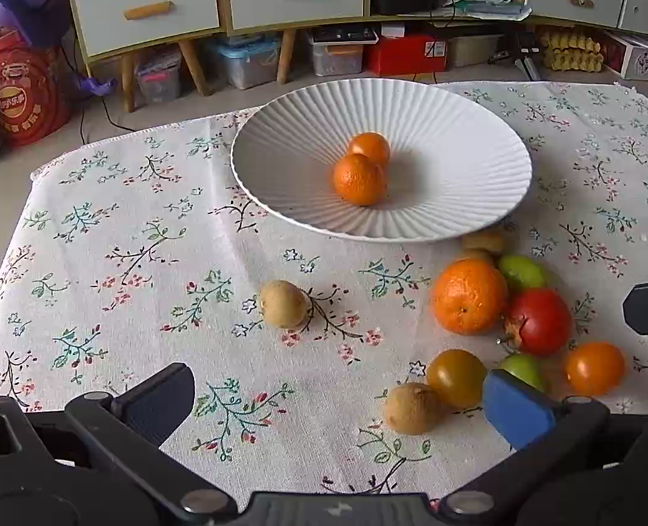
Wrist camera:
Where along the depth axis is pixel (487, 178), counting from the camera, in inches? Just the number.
12
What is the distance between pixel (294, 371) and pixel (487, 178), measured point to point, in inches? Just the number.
7
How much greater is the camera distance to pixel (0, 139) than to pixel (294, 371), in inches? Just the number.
33
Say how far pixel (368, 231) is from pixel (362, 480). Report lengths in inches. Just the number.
5
